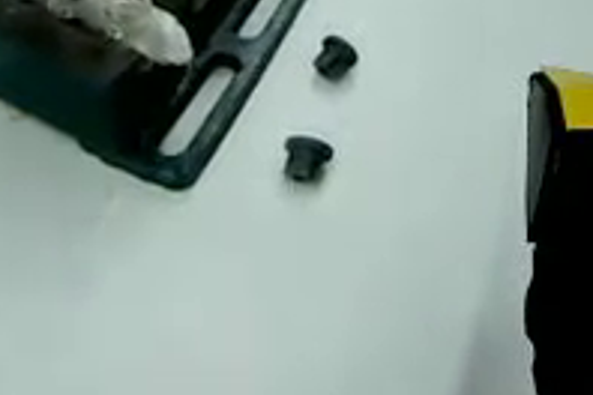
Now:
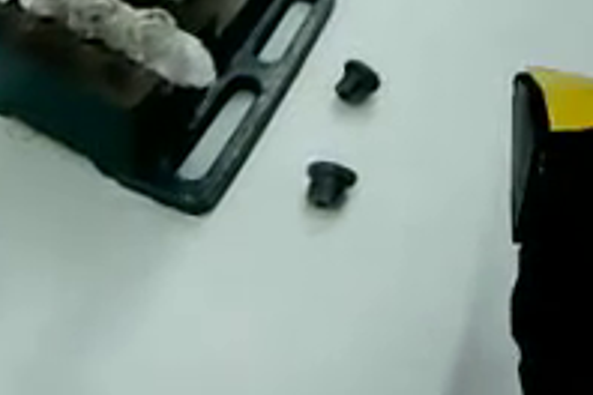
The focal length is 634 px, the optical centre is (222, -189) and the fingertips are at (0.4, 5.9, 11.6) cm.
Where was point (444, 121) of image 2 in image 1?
[428, 96]
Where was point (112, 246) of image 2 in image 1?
[94, 225]
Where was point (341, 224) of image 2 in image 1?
[320, 200]
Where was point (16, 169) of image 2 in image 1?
[1, 147]
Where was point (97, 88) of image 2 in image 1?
[77, 67]
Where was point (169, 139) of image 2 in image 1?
[150, 115]
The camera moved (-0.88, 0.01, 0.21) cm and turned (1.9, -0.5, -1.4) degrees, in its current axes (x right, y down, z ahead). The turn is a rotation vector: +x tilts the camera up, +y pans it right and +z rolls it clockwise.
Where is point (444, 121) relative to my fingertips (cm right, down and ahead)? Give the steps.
Same point in image 1: (428, 96)
Lens distortion: too large to triangulate
Depth by eye ≈ 24.0 cm
Right of the camera ≈ 9.7 cm
Down from the camera ≈ 13.5 cm
From the fingertips = (right, down, depth) - fingertips = (9.7, 13.5, 24.0) - (0.4, 5.9, 11.6) = (9.3, 7.6, 12.4) cm
Would closing now pinch that exact spot? no
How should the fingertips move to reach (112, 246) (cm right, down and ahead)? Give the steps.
Same point in image 1: (94, 225)
Lens distortion: too large to triangulate
Depth by eye ≈ 17.9 cm
Right of the camera ≈ -3.8 cm
Down from the camera ≈ 15.1 cm
From the fingertips = (right, down, depth) - fingertips = (-3.8, 15.1, 17.9) - (0.4, 5.9, 11.6) = (-4.2, 9.2, 6.3) cm
Would closing now pinch that exact spot? no
